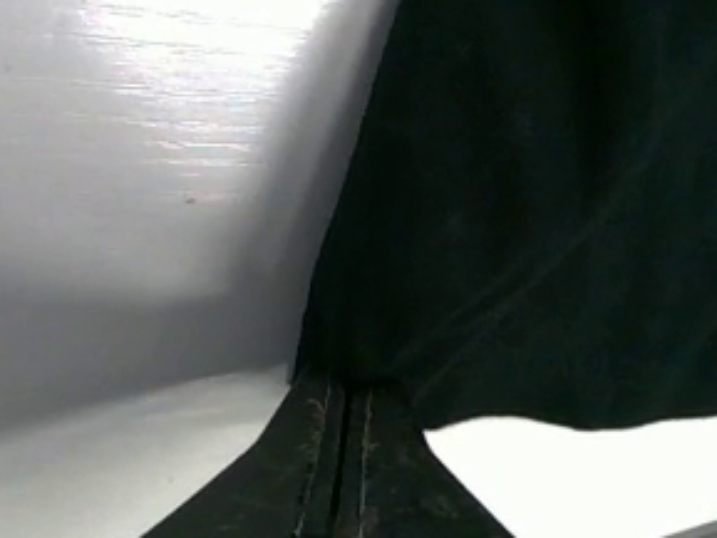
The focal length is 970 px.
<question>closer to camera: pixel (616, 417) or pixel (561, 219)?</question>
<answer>pixel (561, 219)</answer>
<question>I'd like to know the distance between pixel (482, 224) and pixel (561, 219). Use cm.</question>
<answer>1.6 cm</answer>
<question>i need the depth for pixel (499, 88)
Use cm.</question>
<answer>13.8 cm</answer>
